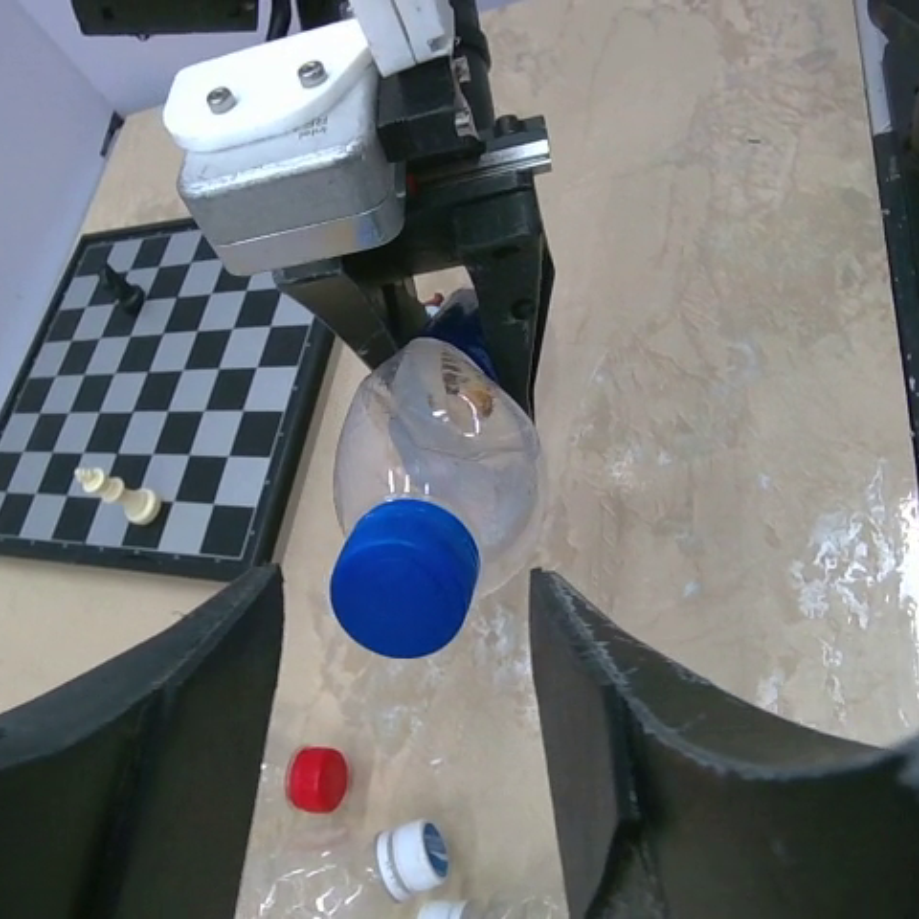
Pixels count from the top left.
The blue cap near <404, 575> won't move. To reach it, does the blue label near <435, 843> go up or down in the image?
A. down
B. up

B

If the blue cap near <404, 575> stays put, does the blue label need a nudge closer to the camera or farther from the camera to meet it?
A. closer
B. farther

A

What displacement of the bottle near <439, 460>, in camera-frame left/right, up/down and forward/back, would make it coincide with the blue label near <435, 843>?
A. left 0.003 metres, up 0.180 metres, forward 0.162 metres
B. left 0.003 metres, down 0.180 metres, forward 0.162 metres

B

